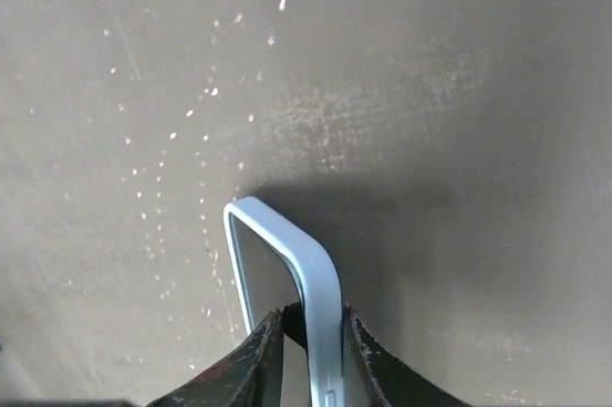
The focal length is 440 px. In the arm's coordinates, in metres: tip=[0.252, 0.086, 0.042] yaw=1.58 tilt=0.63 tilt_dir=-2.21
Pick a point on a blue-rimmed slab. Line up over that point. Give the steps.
Blue-rimmed slab: at (324, 290)
Spot straight below the gripper: (314, 319)
Offset right in the picture ≈ 0.006 m
Offset up in the picture ≈ 0.016 m
Picture right, in the arm's axes = (cos(yaw), sin(yaw)) = (cos(1.58), sin(1.58)) = (-0.009, 1.000)
Picture up, in the arm's axes = (-sin(yaw), cos(yaw)) = (-1.000, -0.009)
Move = offset right × picture right + offset up × picture up = 0.006 × (-0.009, 1.000) + 0.016 × (-1.000, -0.009) = (-0.016, 0.006) m
Goal = tip + move = (0.252, 0.086) + (-0.016, 0.006) = (0.236, 0.092) m
Length of the move = √((-0.016)² + 0.006²) = 0.017 m
Lined up to begin with (within 0.02 m)? 0.017 < 0.02, so yes
